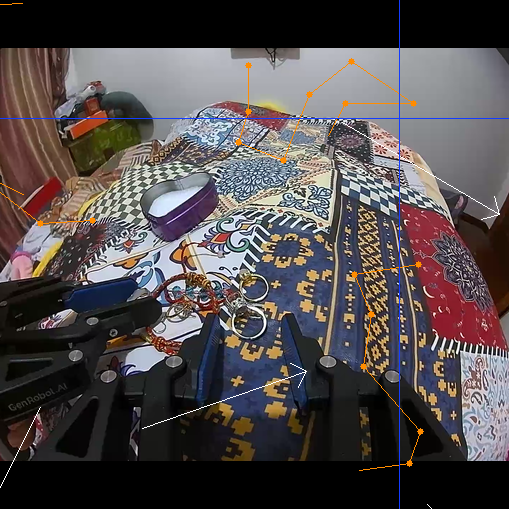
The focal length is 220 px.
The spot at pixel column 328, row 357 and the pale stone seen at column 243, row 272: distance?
0.094 metres
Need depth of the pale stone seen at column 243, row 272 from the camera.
0.160 metres
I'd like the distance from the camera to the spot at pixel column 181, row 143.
0.473 metres
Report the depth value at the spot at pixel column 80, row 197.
0.673 metres
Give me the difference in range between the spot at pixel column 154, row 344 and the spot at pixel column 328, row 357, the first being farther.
0.036 metres
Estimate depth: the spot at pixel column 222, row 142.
0.509 metres
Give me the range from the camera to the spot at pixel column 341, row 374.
0.067 metres
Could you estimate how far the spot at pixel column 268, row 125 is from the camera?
0.615 metres
